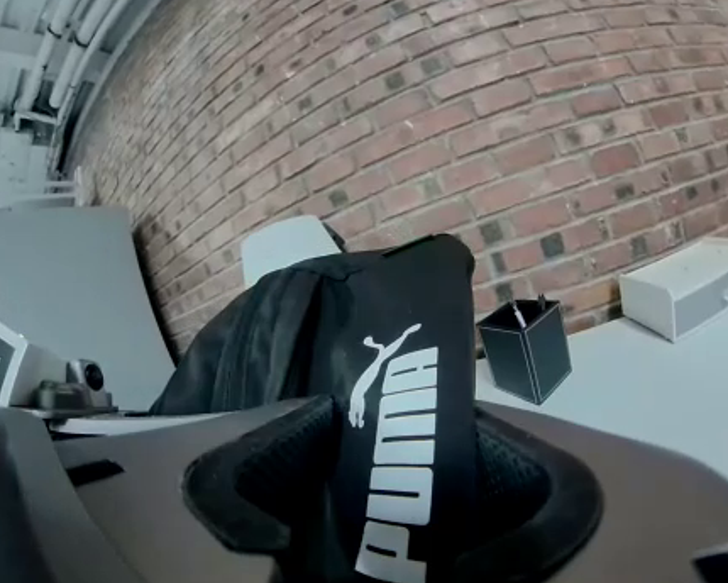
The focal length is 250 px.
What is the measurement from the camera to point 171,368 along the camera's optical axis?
760mm

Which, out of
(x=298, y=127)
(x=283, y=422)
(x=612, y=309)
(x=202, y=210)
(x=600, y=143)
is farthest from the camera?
(x=202, y=210)

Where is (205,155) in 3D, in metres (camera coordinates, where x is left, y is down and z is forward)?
(0.455, -0.375, 0.611)

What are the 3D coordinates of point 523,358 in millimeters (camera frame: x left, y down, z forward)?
(-194, 85, 275)

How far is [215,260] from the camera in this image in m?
0.67

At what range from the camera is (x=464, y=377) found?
84 millimetres

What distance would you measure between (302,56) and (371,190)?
37.9 cm

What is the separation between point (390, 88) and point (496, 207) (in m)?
0.31

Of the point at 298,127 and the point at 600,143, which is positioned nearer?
the point at 600,143

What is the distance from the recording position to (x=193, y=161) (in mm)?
634

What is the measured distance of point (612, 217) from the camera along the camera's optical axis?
0.33 m

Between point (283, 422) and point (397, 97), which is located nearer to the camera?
point (283, 422)

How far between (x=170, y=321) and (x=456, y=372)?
1.08 m

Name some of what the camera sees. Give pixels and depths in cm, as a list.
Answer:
- black pen cup (523,349): 27.1 cm

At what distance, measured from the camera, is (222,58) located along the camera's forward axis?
52.4 cm

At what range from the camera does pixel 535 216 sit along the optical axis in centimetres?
38.3

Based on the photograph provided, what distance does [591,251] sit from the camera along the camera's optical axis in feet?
1.17

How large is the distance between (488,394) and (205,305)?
0.79m
